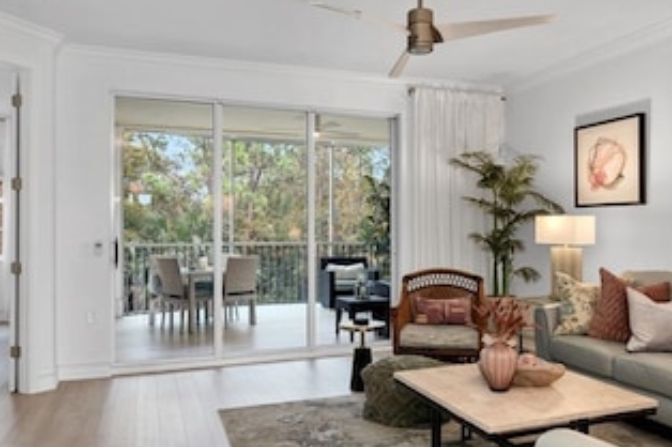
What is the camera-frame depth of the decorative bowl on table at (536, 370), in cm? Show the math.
Opposite edges: (515, 370), (566, 370)
Real size across the view: about 24.6 cm
Size in the image = 566 - 515 = 51 px
Focal length: about 580 px
Distance from the camera = focal length * real size / size in the image = 580 * 24.6 / 51 = 279.8 cm
